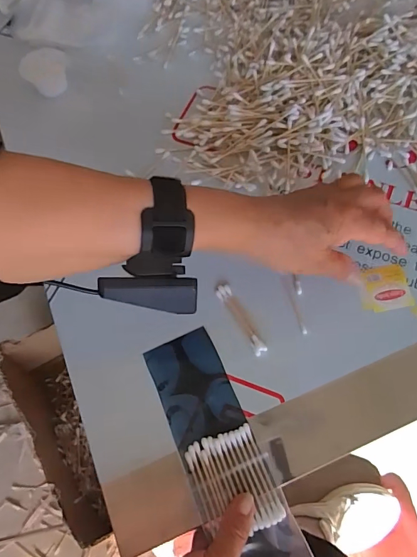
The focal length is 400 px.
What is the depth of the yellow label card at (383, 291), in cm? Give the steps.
Opposite edges: (361, 292), (408, 284)
True size ≈ 4.5 cm
Size in pixels = √((408 − 361)² + (292 − 284)²) = 48 px
Distance from the camera = focal length × true size ÷ size in pixels = 400 × 4.5 ÷ 48 = 37.5 cm
